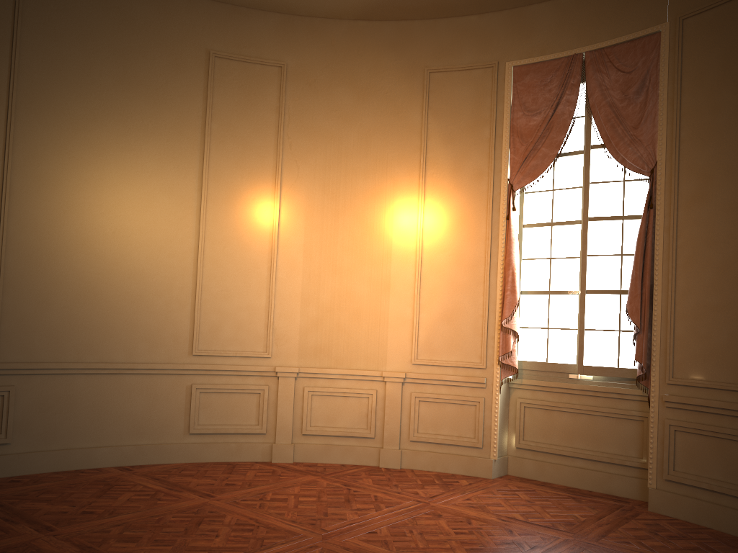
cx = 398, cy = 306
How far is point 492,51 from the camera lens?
232 inches

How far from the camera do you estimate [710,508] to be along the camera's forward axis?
14.6ft

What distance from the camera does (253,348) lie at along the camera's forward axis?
598cm

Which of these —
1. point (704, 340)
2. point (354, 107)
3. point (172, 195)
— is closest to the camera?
point (704, 340)

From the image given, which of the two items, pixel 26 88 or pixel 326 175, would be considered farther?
pixel 326 175

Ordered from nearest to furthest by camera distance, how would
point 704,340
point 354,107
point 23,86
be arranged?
point 704,340 → point 23,86 → point 354,107

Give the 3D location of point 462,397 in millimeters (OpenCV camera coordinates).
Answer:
(579, 835, 5803)

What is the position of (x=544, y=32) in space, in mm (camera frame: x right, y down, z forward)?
(1297, -2437, 5681)

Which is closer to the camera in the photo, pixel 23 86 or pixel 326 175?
pixel 23 86

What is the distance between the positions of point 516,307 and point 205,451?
309 centimetres

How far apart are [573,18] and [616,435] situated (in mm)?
3589

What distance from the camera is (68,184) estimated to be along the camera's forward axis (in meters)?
5.29

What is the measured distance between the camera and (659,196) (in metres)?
4.94

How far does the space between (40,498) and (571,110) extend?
5.10 m

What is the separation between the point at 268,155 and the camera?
606cm

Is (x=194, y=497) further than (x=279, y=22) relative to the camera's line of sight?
No

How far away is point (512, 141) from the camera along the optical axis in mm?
5770

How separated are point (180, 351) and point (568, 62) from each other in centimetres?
428

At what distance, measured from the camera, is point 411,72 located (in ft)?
20.1

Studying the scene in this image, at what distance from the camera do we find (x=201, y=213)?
584 centimetres

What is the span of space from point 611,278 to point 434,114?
225 cm

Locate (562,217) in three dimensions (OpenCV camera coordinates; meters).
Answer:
(1.47, -0.79, 5.71)

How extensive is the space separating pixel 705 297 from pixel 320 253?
3.34 metres
